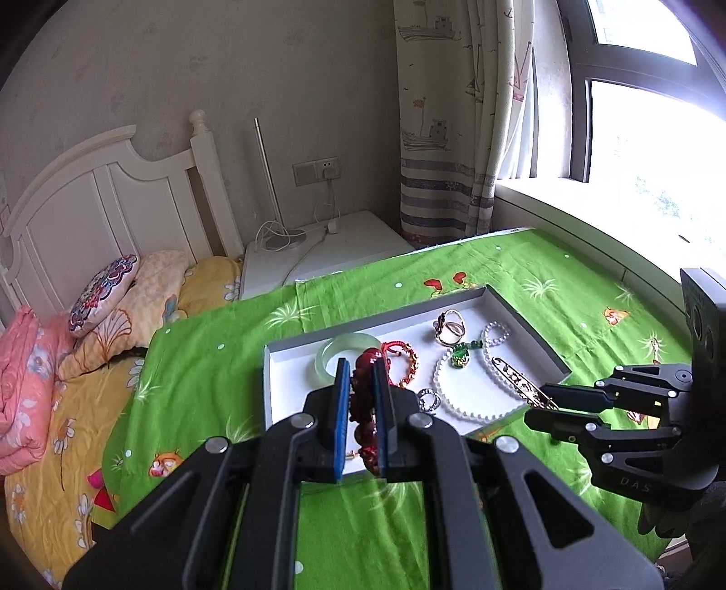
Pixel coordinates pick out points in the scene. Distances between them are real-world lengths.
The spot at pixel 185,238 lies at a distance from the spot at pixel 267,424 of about 95.2 cm.
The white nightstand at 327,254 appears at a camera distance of 83.3 cm.
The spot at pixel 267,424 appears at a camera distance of 21.9 cm.
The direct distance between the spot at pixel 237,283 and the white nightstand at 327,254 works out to 29.5 cm.
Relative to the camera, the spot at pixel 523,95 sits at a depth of 43.8 cm.
